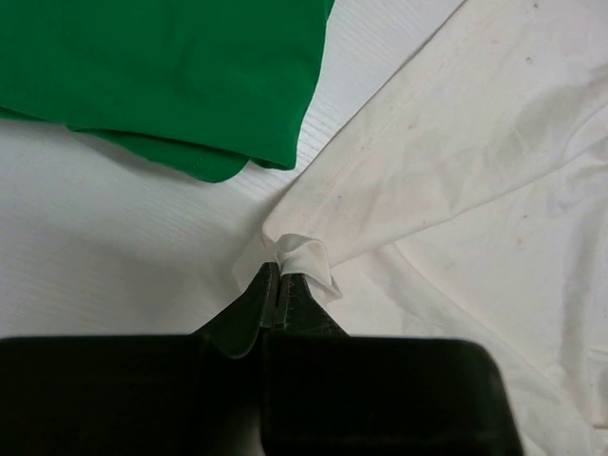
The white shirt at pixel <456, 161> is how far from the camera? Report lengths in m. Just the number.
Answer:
0.251
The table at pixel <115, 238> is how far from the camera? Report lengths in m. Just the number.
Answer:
0.191
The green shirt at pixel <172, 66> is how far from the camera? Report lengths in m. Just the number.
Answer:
0.155
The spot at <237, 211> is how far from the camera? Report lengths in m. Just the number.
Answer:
0.210
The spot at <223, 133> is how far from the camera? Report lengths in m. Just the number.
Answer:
0.159
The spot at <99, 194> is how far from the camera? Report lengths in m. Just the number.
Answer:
0.185
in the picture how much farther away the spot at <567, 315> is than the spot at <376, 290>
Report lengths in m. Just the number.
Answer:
0.070
